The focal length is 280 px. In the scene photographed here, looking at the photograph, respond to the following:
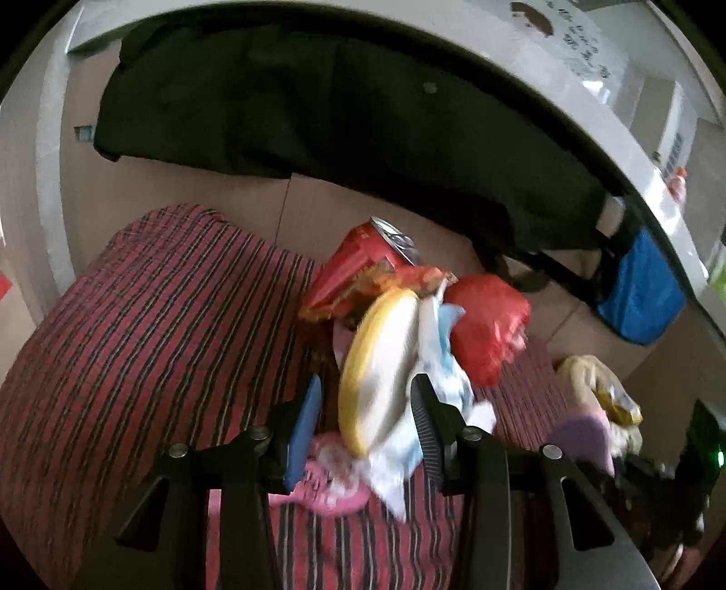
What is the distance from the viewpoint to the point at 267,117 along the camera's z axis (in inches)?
8.55

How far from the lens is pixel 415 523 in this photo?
0.460 ft

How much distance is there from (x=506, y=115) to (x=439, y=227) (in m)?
0.154

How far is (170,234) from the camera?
24.4 centimetres

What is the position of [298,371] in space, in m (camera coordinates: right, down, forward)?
(-0.050, 0.051, 0.208)

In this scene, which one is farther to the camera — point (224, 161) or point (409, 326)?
point (224, 161)

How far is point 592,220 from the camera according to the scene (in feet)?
0.829

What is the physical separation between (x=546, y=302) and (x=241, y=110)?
1.507ft

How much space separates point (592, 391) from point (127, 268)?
656 millimetres

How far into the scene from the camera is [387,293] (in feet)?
0.497

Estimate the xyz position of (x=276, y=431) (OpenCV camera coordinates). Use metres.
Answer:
(-0.028, 0.040, 0.079)

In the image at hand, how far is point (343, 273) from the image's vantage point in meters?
0.169

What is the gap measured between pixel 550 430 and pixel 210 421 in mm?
334

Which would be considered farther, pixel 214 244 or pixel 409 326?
pixel 214 244

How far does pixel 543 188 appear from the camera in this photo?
23.6 cm

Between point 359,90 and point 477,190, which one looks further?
point 477,190

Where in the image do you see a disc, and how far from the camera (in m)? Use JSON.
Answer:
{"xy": [381, 368], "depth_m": 0.140}

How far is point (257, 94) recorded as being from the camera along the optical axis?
19.9cm
